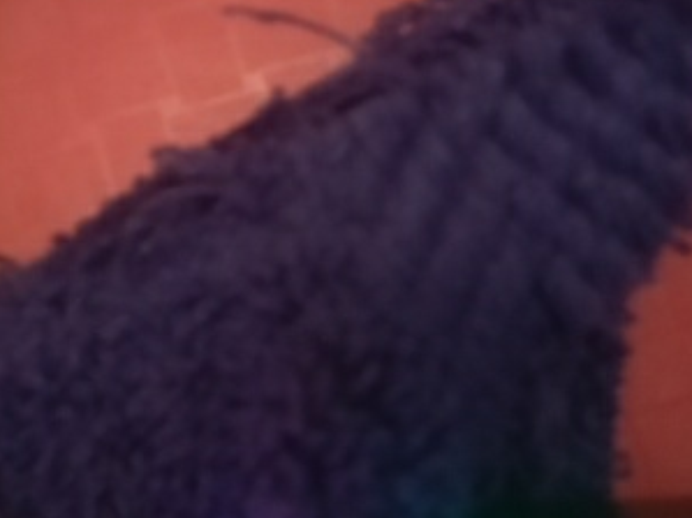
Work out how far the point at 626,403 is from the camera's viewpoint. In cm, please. about 8 cm
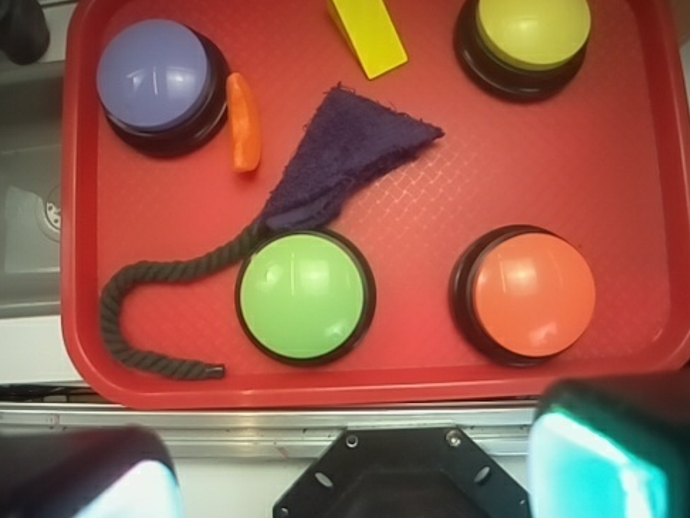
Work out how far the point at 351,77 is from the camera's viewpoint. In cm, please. about 32 cm
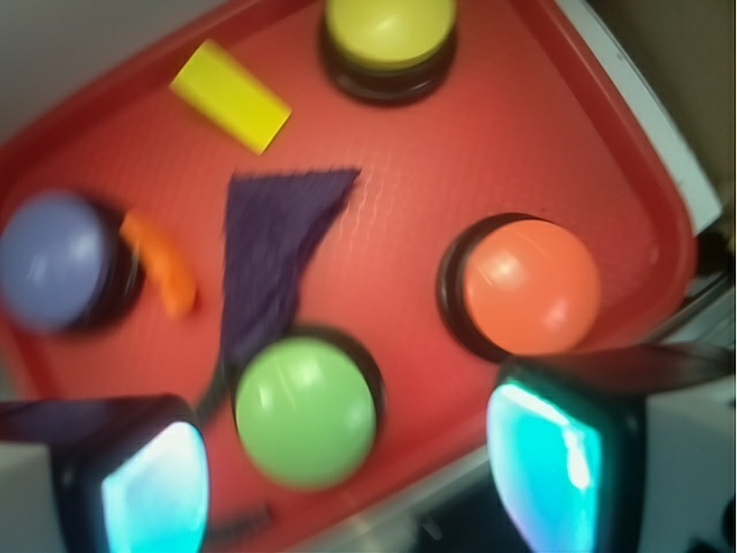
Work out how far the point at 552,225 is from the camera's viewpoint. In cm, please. about 20 cm
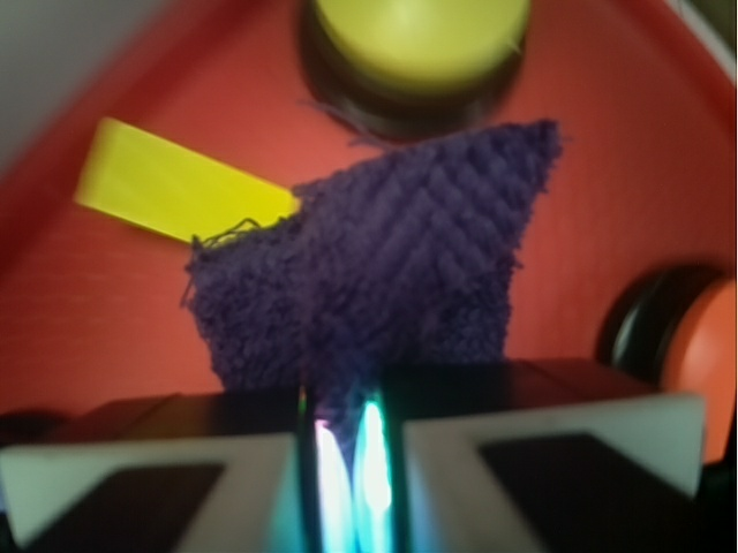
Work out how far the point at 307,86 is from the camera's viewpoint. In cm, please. about 14 cm
